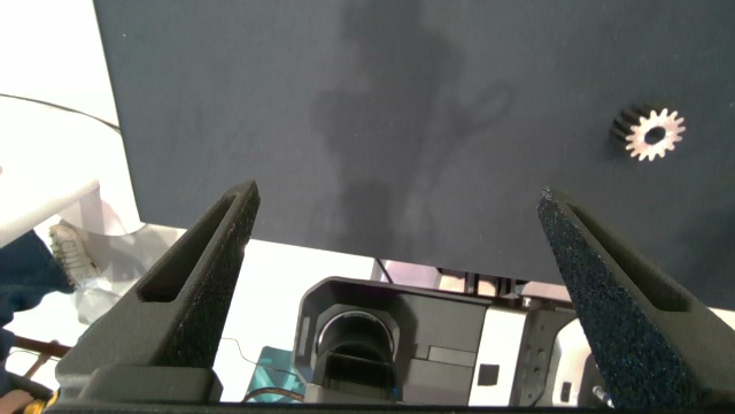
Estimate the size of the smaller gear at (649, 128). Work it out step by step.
True span ≈ 4.5 cm
Opposite edges: (630, 109), (670, 150)
Span in pixels = sqrt((670 - 630)^2 + (150 - 109)^2) = 57 px
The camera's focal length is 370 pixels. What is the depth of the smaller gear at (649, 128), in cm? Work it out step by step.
Depth = focal length * true span / span in pixels = 370 * 4.5 / 57 = 29.2 cm
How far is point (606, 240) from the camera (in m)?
0.10
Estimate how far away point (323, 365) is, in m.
0.33
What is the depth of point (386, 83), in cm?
30.6
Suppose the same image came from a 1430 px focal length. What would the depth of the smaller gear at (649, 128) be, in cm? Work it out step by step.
Depth = focal length * true span / span in pixels = 1430 * 4.5 / 57 = 112.9 cm
